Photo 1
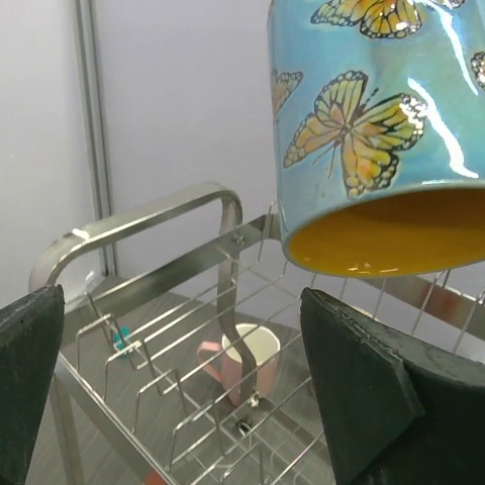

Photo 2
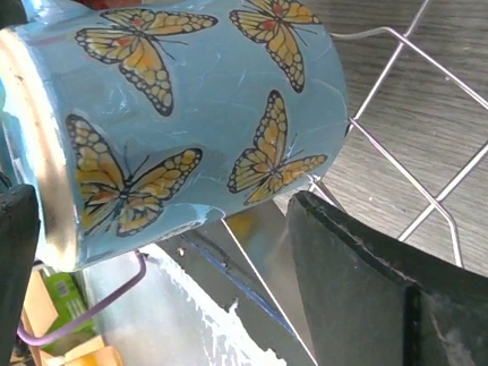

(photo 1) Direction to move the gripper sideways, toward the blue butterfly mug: right.
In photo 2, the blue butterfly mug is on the left.
